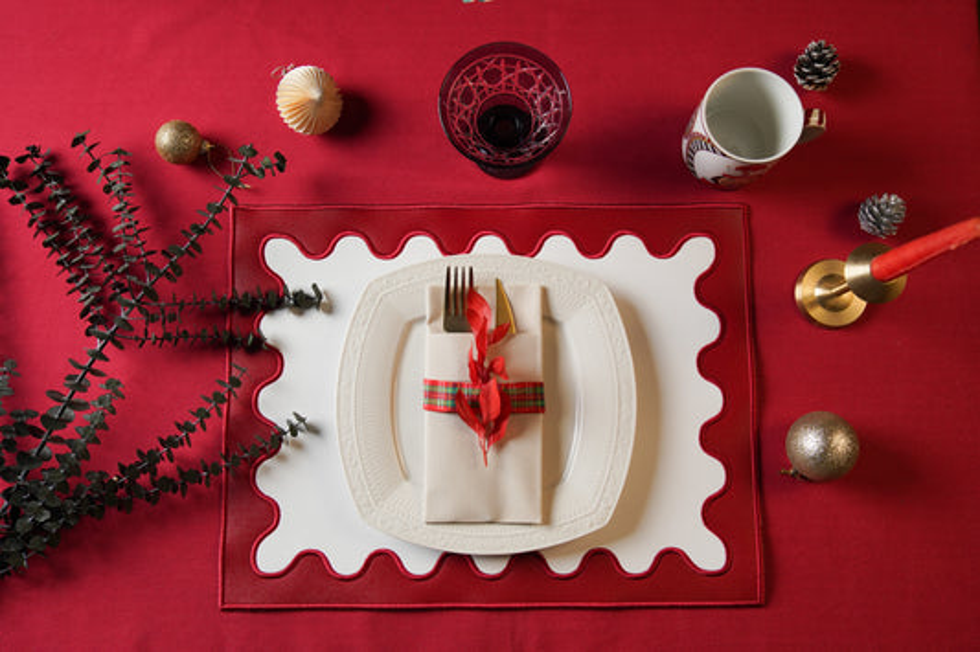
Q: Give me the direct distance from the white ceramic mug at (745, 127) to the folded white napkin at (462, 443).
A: approx. 35.5 cm
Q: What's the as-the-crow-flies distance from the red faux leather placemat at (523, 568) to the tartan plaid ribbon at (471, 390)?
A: approx. 15.9 cm
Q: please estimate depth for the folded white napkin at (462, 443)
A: approx. 63.1 cm
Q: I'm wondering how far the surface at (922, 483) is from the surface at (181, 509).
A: approx. 62.7 cm
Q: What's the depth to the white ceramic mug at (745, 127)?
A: approx. 67.1 cm
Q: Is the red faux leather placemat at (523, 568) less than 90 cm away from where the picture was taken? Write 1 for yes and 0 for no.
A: 1
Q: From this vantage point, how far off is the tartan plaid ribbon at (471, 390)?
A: approx. 62.3 cm
